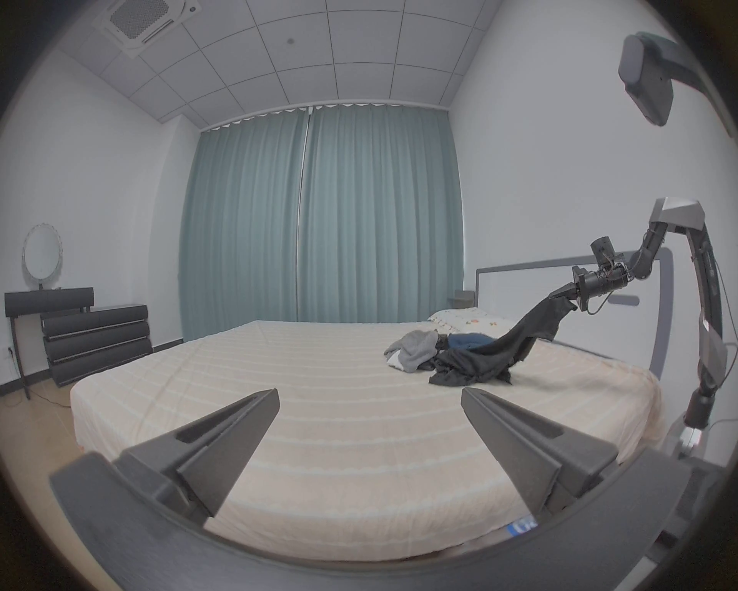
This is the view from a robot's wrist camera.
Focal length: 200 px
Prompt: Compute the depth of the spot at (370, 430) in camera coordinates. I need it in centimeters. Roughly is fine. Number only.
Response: 39

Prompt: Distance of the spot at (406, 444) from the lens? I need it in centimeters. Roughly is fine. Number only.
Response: 34

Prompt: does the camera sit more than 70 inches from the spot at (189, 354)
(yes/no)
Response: no

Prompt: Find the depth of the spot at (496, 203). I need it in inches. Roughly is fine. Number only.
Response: 52

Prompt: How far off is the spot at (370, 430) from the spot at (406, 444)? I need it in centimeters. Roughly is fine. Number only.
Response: 9

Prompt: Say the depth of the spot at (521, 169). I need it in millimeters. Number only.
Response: 972

